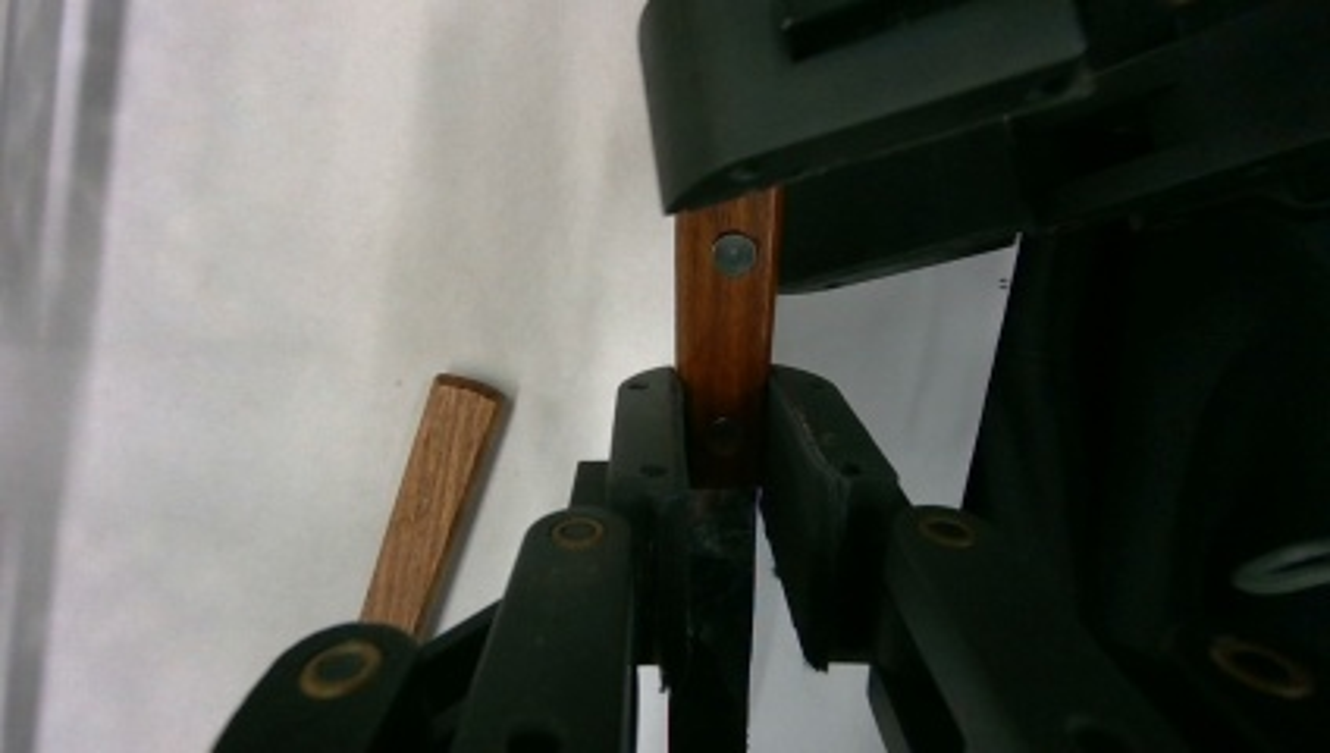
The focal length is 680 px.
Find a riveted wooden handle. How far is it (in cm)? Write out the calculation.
Position in the image: (462, 406)
Endpoints: (399, 494), (459, 514)
Size in pixels = √((459 - 399)² + (514 - 494)²) = 63 px
Real size ≈ 1.4 cm
Depth = focal length × real size / size in pixels = 680 × 1.4 / 63 = 15.1 cm
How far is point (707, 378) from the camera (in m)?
0.089
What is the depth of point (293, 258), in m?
0.154
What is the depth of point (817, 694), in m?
0.173
